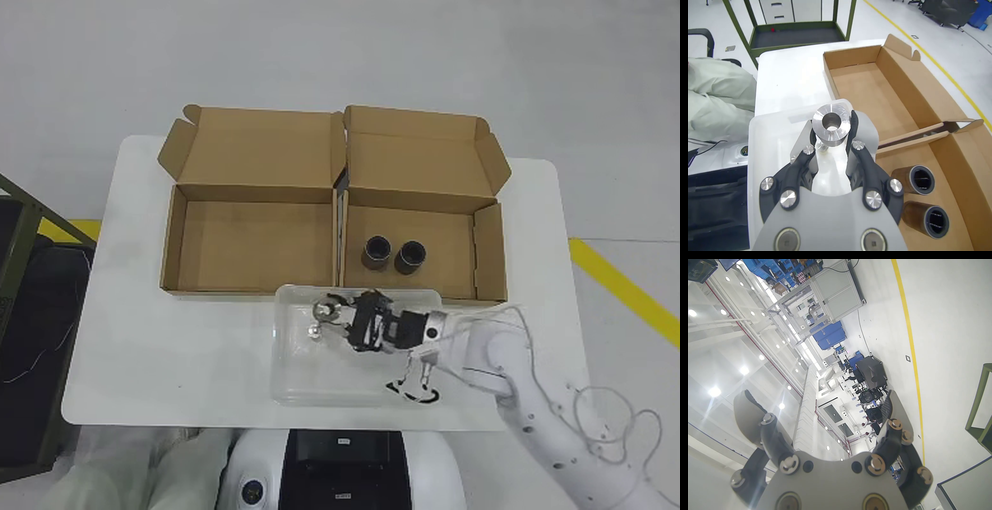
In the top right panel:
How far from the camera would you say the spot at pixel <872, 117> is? 33 centimeters
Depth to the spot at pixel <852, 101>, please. 35 centimeters
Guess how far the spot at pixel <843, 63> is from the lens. 41 centimeters
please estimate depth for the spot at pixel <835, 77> 40 centimeters
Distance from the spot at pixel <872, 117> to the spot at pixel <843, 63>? 23 centimeters
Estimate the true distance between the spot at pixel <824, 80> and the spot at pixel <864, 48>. 18 centimeters
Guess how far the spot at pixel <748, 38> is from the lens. 149 centimeters
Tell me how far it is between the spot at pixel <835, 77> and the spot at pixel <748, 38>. 193 centimeters
